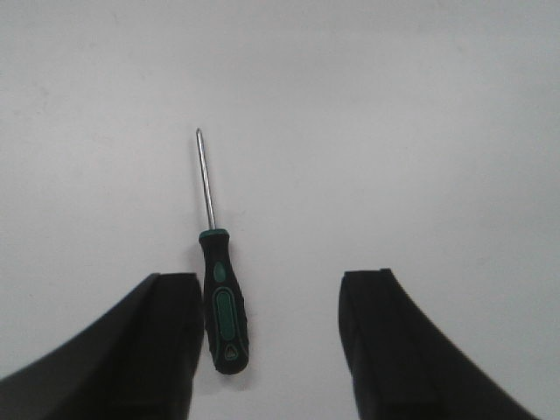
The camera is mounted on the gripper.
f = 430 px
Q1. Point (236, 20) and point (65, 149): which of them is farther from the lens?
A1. point (236, 20)

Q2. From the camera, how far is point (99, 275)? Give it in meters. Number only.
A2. 0.346

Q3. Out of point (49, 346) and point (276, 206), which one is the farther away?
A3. point (276, 206)

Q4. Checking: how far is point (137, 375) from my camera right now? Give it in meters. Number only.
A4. 0.074

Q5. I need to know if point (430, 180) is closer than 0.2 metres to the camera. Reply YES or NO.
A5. NO.

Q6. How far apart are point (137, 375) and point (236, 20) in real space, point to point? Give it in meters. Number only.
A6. 0.433

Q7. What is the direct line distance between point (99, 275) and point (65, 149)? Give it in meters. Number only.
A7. 0.116

